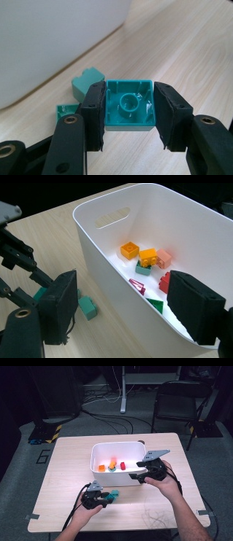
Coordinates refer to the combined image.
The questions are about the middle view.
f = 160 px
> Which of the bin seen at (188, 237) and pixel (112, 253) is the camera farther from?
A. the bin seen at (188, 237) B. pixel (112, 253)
B
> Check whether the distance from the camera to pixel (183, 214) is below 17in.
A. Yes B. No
A
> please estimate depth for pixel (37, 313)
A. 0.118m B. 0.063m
B
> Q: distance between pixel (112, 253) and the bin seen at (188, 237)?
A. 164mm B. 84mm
A
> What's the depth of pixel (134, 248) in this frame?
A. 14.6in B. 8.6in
A
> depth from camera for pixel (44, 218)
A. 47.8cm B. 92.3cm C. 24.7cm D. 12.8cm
A
